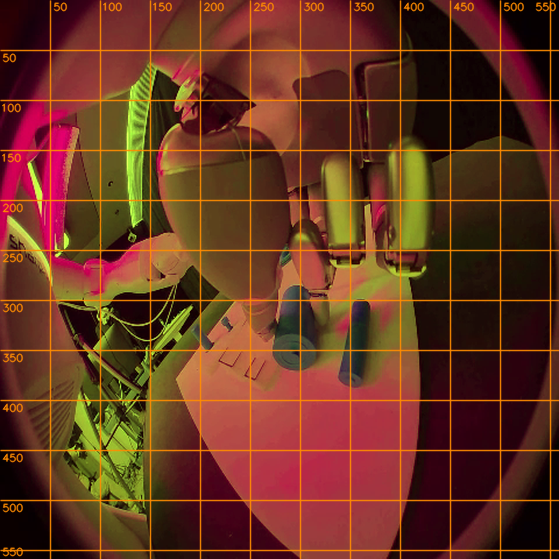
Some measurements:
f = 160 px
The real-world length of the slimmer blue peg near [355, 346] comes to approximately 49 mm.
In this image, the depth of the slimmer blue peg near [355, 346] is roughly 82 mm.
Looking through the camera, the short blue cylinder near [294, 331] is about 105 mm away.
